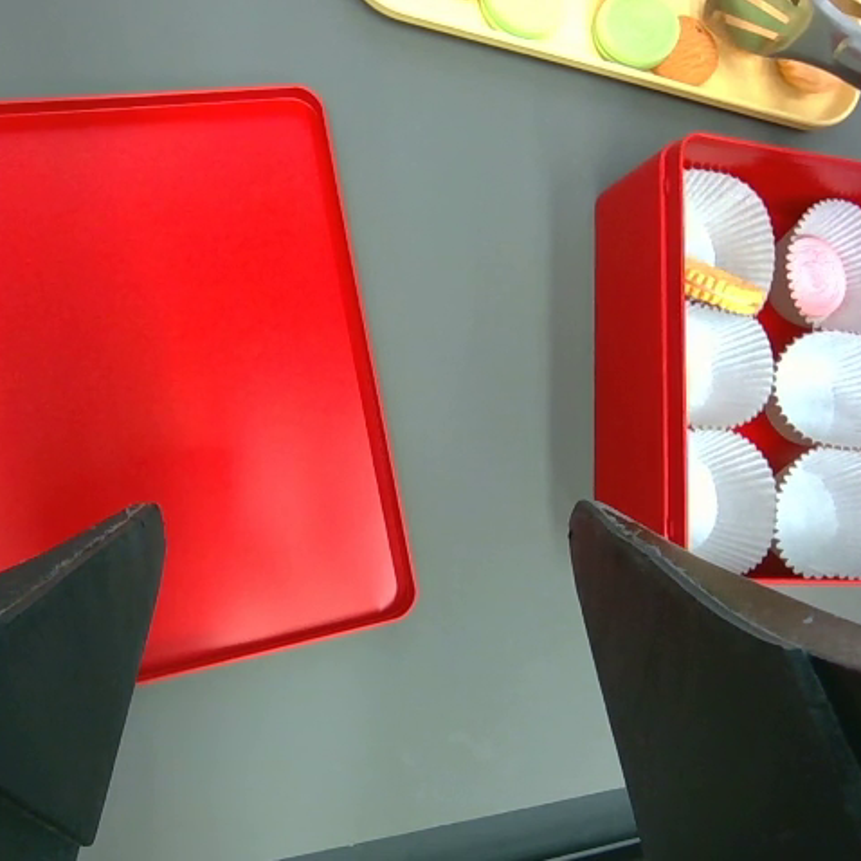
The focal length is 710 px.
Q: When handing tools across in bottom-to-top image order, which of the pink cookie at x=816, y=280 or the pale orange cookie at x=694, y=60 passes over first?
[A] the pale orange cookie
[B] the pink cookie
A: [B] the pink cookie
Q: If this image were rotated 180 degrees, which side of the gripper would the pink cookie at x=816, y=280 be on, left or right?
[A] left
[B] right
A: [A] left
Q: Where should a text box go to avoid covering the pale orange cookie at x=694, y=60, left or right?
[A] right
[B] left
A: [B] left
